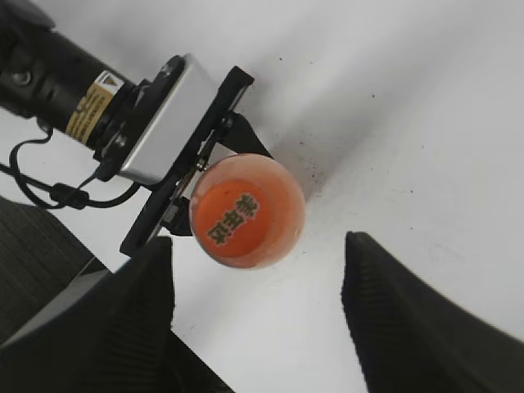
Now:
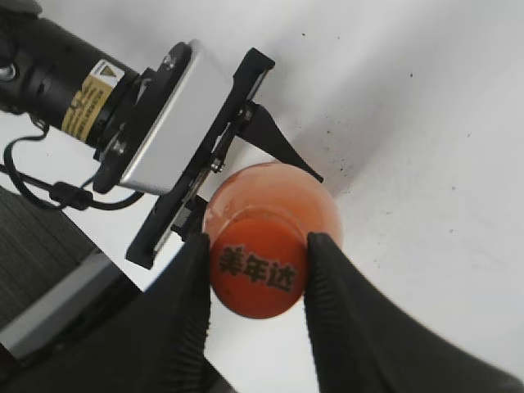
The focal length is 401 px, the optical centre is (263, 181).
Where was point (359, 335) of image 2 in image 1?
on the gripper
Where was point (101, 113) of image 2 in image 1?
[102, 117]
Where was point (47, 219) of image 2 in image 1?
[32, 242]
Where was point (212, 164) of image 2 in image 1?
[197, 164]
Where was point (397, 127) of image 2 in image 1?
[361, 138]
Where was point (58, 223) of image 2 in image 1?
[43, 246]
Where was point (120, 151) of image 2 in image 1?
[121, 145]
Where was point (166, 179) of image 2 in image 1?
[160, 168]
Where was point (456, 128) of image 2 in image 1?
[412, 138]
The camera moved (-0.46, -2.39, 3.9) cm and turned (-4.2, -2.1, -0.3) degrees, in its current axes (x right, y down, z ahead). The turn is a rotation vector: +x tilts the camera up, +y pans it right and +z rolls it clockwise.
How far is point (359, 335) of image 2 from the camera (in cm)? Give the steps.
Match in image 1: it moves with the camera, so can't triangulate
Depth by eye ≈ 7.0 cm
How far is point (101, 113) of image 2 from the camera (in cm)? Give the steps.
Match in image 1: (102, 117)
Lens distortion: small
Corrected for the turn = (102, 117) rotated by (4.2, 2.1, 0.3) degrees = (117, 87)
Parallax in y = 87 - 113 = -26 px
Pixels from centre = 87 - 181 = -94 px
Depth = (focal length * move down - pixels from centre * move ahead) / parallax = (401 * (-2.39) - (-94) * 3.9) / (-26) = (-958.39 - (-366.6)) / (-26) = -591.79 / (-26) = 22.8 cm
